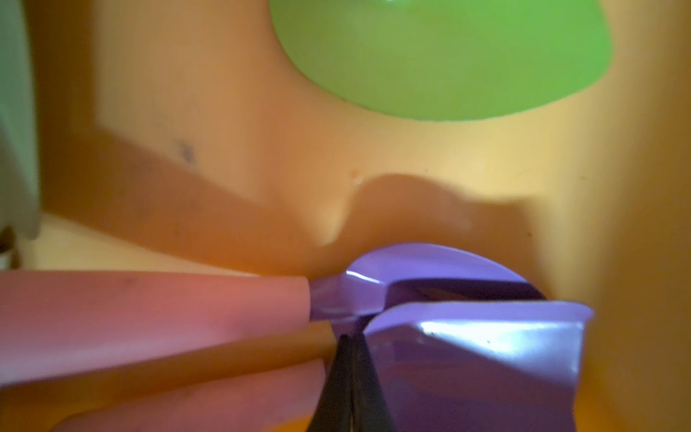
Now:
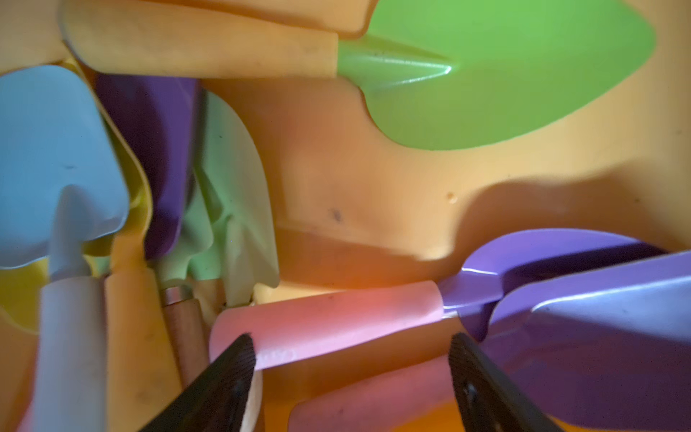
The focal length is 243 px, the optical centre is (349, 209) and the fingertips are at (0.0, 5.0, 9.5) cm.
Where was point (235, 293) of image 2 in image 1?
out of view
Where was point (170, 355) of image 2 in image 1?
out of view
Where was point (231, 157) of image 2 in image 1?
out of view
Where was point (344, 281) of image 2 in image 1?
[185, 251]
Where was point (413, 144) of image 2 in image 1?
[321, 82]
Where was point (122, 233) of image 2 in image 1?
out of view
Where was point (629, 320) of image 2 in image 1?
[493, 350]
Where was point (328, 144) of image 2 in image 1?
[190, 30]
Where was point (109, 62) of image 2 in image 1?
out of view
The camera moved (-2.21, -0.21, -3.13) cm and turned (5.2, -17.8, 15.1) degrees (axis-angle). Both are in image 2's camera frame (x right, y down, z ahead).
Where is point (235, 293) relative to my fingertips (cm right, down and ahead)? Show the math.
Same point in image 1: out of view, so can't triangulate
Estimated depth: about 12.7 cm
Right of the camera: about -6.0 cm
Down from the camera: about 4.2 cm
From the fingertips = (right, down, depth) - fingertips = (-6.0, 4.2, 12.7) - (0.0, 5.0, 9.5) = (-6.0, -0.8, 3.2) cm
Between the fingers? no
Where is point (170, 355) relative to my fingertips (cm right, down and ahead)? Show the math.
Same point in image 1: out of view, so can't triangulate
Estimated depth: about 10.4 cm
Right of the camera: about -7.7 cm
Down from the camera: about 5.9 cm
From the fingertips = (right, down, depth) - fingertips = (-7.7, 5.9, 10.4) - (0.0, 5.0, 9.5) = (-7.7, 0.9, 0.9) cm
Between the fingers? no
